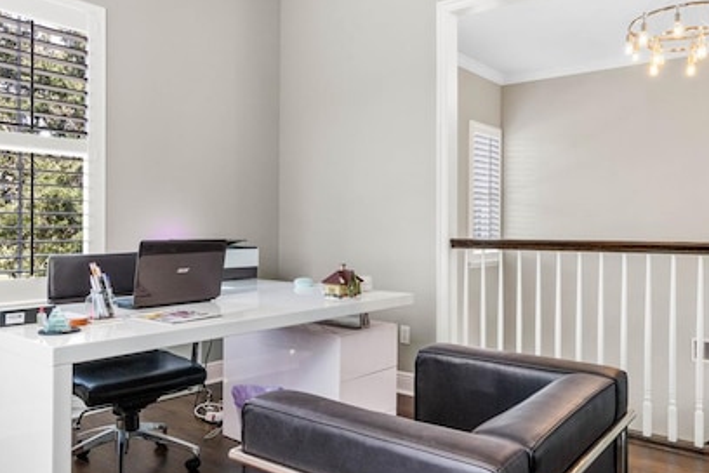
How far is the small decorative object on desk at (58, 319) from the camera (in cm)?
172.1
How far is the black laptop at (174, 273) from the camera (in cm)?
228.5
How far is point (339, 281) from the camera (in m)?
2.742
